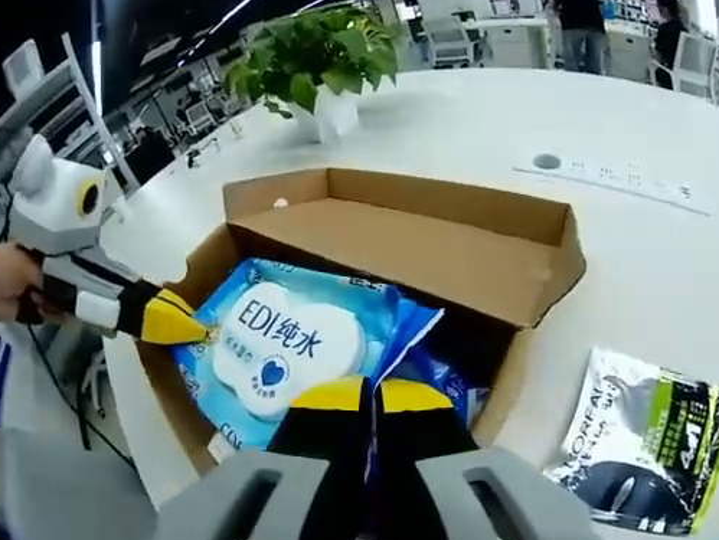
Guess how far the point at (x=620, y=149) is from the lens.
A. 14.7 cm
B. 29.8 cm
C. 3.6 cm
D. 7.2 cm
B. 29.8 cm
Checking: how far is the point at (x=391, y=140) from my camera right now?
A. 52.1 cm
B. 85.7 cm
A. 52.1 cm
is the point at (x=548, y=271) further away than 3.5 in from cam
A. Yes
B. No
A. Yes
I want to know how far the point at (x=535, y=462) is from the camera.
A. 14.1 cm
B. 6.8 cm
A. 14.1 cm
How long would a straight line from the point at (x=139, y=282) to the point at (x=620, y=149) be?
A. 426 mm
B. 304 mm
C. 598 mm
C. 598 mm
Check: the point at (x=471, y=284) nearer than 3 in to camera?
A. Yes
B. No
B. No
